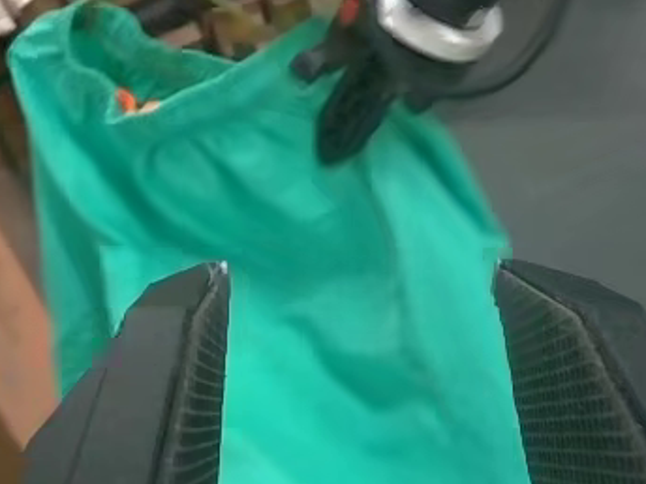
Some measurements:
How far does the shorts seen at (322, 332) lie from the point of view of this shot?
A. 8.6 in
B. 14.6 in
B. 14.6 in
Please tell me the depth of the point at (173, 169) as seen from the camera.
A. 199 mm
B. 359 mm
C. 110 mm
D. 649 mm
B. 359 mm
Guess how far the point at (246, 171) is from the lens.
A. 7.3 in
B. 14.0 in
B. 14.0 in
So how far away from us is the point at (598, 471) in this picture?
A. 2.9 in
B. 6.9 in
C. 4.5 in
A. 2.9 in
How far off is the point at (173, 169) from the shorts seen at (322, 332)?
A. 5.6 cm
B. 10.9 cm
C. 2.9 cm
B. 10.9 cm
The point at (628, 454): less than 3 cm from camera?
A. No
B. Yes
A. No
